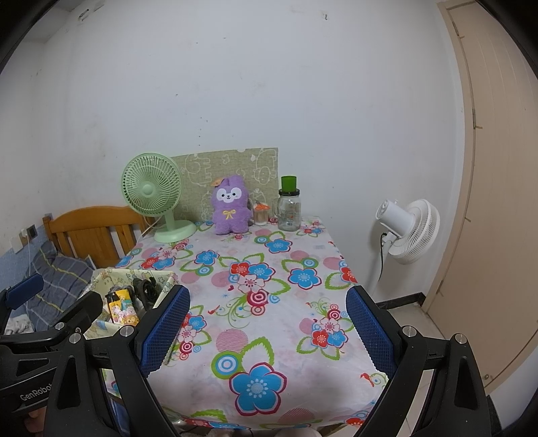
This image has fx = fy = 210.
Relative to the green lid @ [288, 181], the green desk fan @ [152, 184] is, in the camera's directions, 42 cm to the left, 2 cm down and 11 cm back.
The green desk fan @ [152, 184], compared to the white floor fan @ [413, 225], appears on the left side in the image.
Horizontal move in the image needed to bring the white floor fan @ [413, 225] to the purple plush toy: left.
